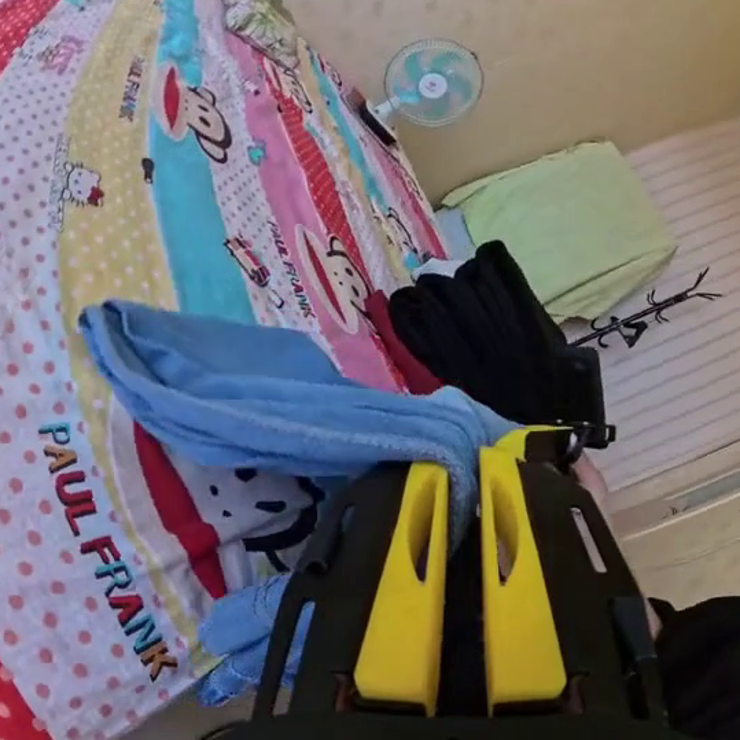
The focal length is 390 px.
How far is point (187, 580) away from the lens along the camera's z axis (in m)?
0.223

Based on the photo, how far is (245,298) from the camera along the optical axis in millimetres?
431

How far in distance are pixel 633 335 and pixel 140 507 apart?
2247 millimetres

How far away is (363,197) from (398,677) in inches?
38.59

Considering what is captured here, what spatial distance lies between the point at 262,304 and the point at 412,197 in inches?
40.85

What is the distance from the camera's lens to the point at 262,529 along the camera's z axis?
11.34 inches

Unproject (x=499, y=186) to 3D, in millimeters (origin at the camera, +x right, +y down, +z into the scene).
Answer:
(689, -1115, 2118)

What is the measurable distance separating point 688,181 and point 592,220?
2.946ft

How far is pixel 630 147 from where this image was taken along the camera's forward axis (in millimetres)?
2017

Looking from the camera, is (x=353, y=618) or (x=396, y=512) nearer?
(x=353, y=618)

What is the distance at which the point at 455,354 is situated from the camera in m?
0.616

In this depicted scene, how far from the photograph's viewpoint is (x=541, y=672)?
4.8cm

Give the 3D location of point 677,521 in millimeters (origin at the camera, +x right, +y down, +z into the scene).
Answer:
(1314, 609, 1218)

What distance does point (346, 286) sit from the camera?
2.049 ft

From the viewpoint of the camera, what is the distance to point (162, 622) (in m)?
0.197

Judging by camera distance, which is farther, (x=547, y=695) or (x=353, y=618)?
(x=353, y=618)

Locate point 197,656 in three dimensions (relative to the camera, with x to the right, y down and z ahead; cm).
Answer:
(-13.0, 17.8, 20.5)

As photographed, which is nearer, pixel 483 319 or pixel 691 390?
pixel 483 319

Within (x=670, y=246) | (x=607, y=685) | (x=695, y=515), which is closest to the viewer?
(x=607, y=685)

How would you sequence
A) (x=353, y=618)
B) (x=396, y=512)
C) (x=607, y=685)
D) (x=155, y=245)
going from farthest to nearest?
(x=155, y=245), (x=396, y=512), (x=353, y=618), (x=607, y=685)

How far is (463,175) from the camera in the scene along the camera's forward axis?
83.05 inches

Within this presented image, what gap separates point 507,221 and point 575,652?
2.330 metres

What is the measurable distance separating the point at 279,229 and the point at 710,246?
257.0 cm
